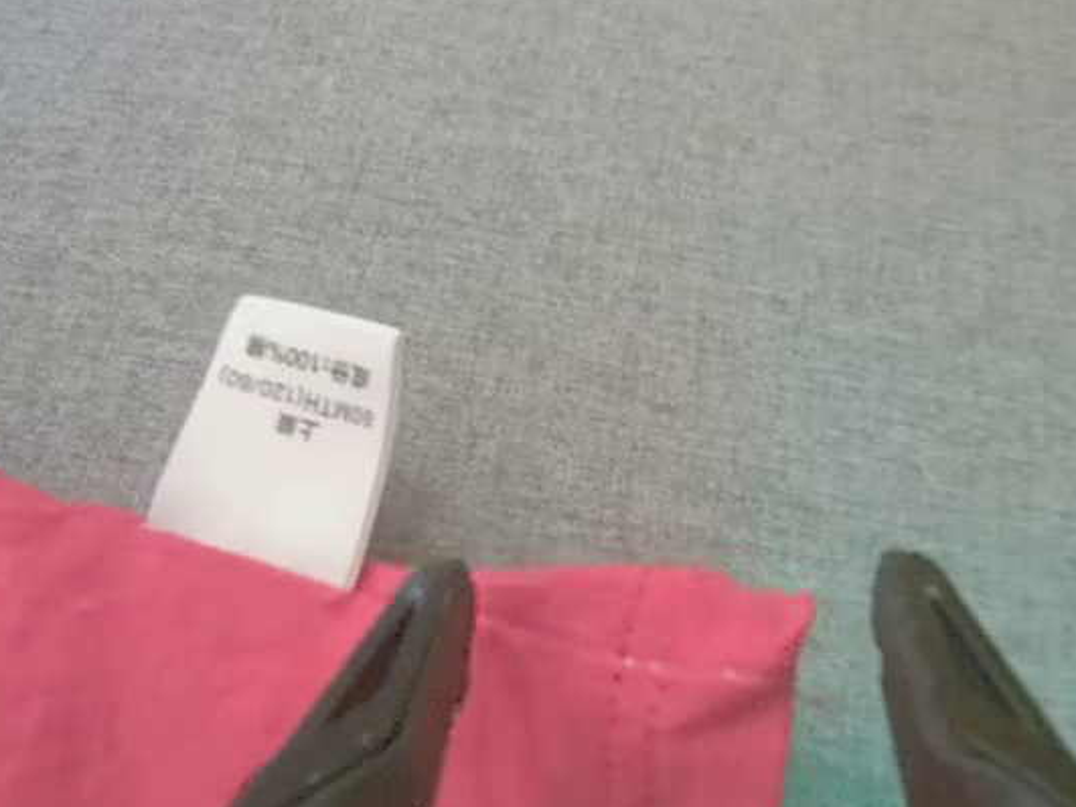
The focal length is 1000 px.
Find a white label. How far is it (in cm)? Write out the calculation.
Pixel: (278, 436)
Opposite edges: (248, 557), (332, 311)
Apparent span = √((332 - 248)² + (557 - 311)²) = 260 px
Physical span ≈ 3.2 cm
Distance from the camera = focal length × physical span / apparent span = 1000 × 3.2 / 260 = 12.3 cm
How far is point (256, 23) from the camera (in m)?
0.178
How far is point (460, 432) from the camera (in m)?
0.141
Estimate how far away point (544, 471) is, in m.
0.140
